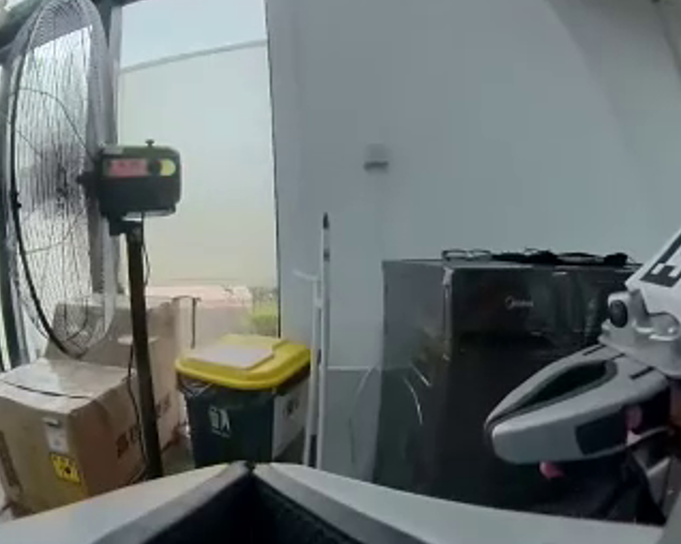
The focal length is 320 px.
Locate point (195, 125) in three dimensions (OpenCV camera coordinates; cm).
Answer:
(-66.7, -74.5, 143.0)

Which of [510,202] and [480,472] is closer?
[480,472]

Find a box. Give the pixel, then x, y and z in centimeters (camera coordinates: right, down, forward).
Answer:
(67, 427), at (-67.1, 39.4, 56.6)

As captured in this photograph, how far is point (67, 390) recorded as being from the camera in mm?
683

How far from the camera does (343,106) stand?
1.193 meters

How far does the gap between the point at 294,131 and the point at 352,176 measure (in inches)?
10.56

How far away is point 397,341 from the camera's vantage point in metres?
0.813

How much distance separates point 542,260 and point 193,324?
1241mm

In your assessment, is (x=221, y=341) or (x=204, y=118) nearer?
(x=221, y=341)

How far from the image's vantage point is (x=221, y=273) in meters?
1.443

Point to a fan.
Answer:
[56, 174]

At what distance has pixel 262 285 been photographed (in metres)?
1.452

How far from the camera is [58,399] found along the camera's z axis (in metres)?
0.624

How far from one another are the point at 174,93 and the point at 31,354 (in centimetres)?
177.7

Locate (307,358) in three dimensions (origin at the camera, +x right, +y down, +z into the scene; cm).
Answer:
(-9.9, 27.8, 101.9)

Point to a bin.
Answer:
(245, 399)

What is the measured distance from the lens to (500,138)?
125.2 cm

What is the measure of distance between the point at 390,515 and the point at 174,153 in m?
0.731

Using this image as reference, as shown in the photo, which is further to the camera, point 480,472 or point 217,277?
point 217,277

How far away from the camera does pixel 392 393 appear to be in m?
0.851
